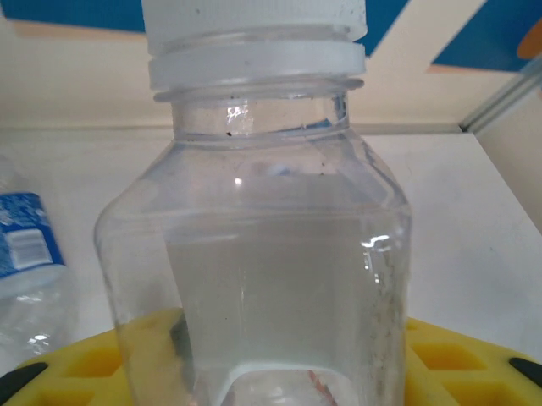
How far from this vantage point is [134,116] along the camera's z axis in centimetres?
42.9

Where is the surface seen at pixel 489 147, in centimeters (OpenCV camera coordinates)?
(47.9, -12.1, 72.5)

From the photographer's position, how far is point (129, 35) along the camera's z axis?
13.10 inches

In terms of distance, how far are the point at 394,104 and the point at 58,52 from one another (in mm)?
506

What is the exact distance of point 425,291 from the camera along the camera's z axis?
46.0 centimetres

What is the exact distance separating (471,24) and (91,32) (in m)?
0.491

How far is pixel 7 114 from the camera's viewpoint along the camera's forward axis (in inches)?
14.55

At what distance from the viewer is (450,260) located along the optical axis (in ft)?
1.659

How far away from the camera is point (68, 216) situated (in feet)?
1.141

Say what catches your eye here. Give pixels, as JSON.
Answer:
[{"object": "clear plastic bottle", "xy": [262, 254]}]

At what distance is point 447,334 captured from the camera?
0.073 m

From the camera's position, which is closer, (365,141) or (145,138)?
(145,138)

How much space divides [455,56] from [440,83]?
0.061m

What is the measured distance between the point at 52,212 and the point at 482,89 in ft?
2.421

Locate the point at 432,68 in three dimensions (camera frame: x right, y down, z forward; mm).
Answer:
(259, -217, 532)

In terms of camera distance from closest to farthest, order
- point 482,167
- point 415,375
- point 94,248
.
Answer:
point 415,375
point 94,248
point 482,167

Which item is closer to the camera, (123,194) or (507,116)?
(123,194)

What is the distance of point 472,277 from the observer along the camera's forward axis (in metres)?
0.504
